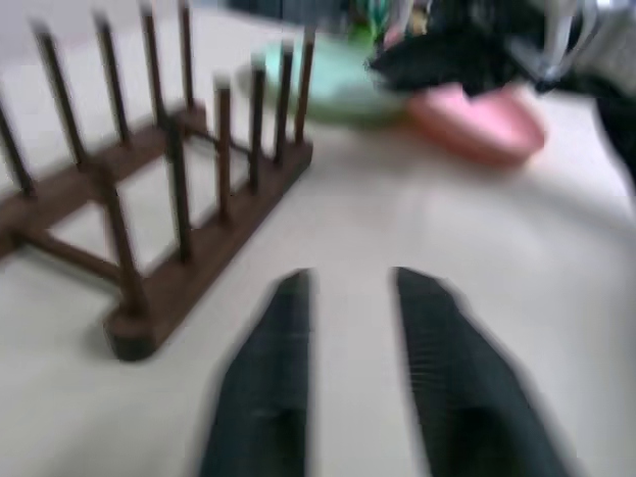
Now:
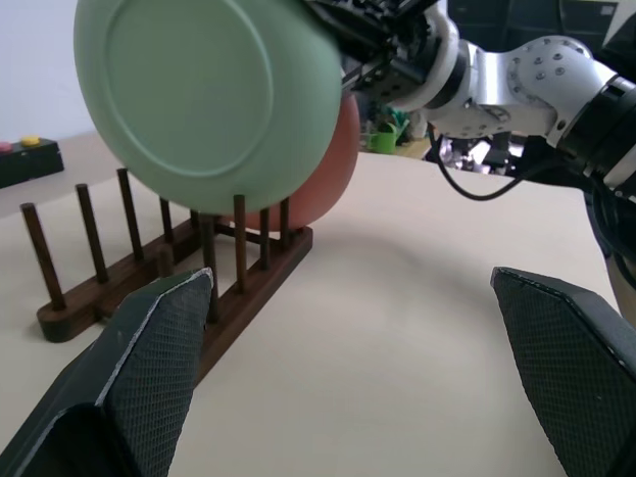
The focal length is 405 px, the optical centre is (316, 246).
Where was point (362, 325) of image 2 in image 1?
[379, 262]
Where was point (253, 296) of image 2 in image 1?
[249, 226]
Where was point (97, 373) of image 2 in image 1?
on the gripper
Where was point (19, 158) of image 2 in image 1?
out of view
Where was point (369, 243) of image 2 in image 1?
[371, 161]
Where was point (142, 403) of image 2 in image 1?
on the gripper
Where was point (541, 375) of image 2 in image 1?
on the gripper
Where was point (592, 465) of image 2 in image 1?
on the gripper
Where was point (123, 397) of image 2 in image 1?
on the gripper
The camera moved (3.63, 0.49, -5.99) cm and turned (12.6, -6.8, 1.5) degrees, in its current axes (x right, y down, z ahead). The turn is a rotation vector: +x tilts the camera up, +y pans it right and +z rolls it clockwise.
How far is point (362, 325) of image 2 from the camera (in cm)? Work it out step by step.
Same point in image 1: (379, 262)
Lens distortion: small
With the camera's turn undone = (379, 262) rotated by (-12.6, 6.8, -1.5) degrees = (434, 353)
Disparity in x = 434 − 362 = 72 px
Pixels from centre = 434 − 316 = 118 px
Depth = (focal length × move right − pixels from centre × move ahead) / disparity = (405 × 3.63 − 118 × (-5.99)) / 72 = (1470.15 − (-706.82)) / 72 = 2176.97 / 72 = 30.2 cm
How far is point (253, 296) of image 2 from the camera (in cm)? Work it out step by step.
Same point in image 1: (249, 226)
Lens distortion: small
With the camera's turn undone = (249, 226) rotated by (-12.6, 6.8, -1.5) degrees = (298, 317)
Disparity in x = 298 − 253 = 45 px
Pixels from centre = 298 − 316 = -18 px
Depth = (focal length × move right − pixels from centre × move ahead) / disparity = (405 × 3.63 − (-18) × (-5.99)) / 45 = (1470.15 − 107.82) / 45 = 1362.33 / 45 = 30.3 cm
